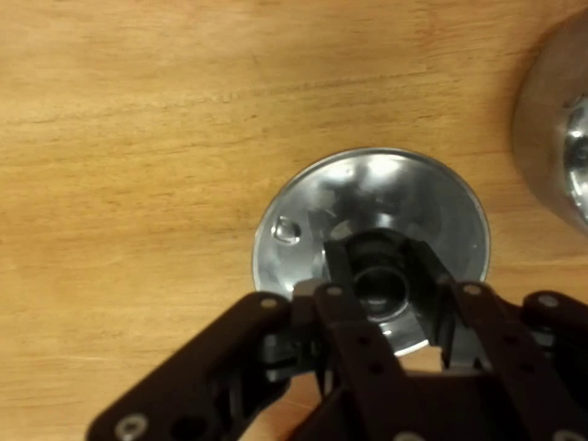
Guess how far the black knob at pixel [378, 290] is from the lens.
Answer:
It's 0.166 m away.
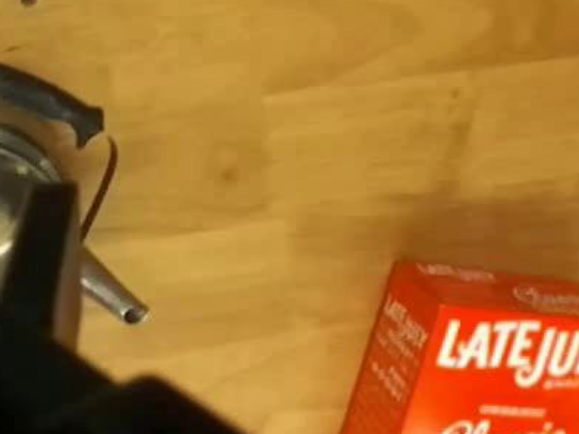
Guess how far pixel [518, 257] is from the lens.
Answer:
It's 0.675 m away.
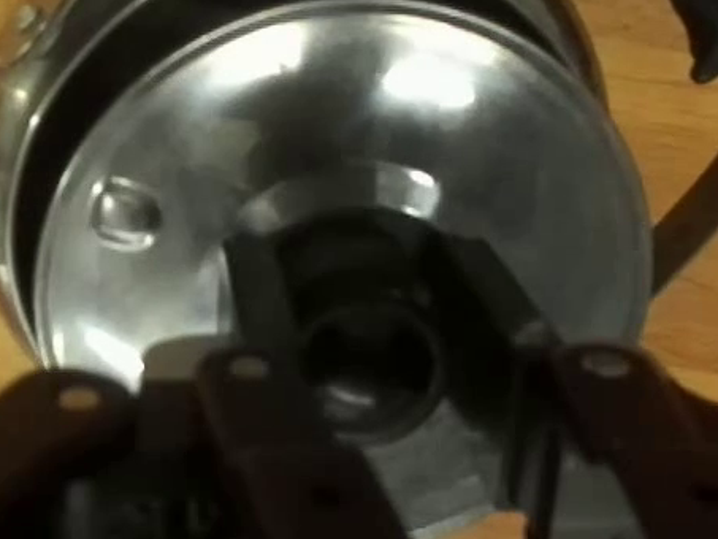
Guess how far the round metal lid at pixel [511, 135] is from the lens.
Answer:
It's 0.173 m away.
